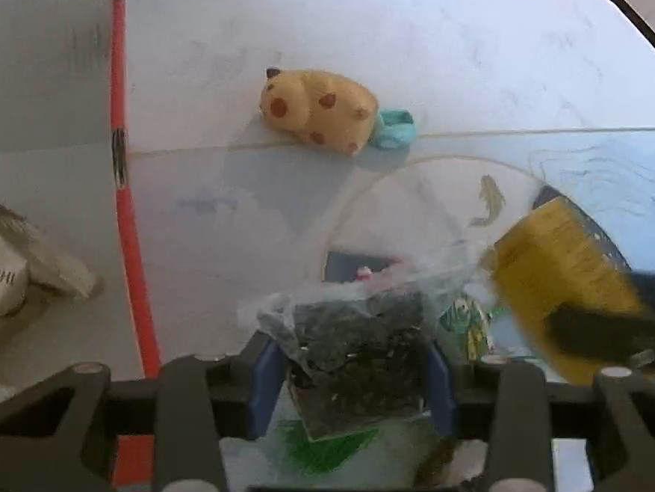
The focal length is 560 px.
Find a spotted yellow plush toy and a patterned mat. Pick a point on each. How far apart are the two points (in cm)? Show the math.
Spotted yellow plush toy: pixel (320, 110), depth ~ 33.7 cm
Patterned mat: pixel (629, 173), depth ~ 46.1 cm
Difference across the image ~ 27.0 cm
Depth difference = 46.1 - 33.7 = 12.4 cm
Total distance = sqrt(difference across the image**2 + depth difference**2) = sqrt(27.0**2 + 12.4**2) = 29.7 cm
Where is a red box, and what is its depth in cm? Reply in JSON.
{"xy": [129, 217], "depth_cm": 18.0}
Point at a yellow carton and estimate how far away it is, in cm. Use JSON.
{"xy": [562, 284], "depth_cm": 18.2}
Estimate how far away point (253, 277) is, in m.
0.299
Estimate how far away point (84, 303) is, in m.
0.254
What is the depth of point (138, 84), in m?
0.358
